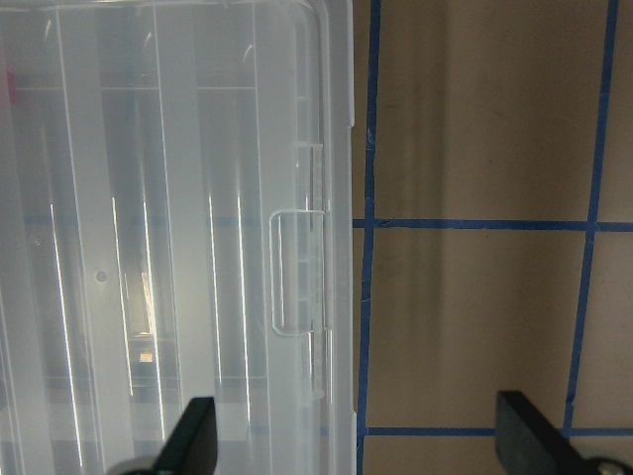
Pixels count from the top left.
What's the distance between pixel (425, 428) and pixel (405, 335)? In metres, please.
about 0.115 m
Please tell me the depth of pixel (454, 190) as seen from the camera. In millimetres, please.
about 478 mm
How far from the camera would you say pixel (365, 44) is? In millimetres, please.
about 453 mm
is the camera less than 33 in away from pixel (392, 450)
yes
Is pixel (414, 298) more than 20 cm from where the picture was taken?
yes
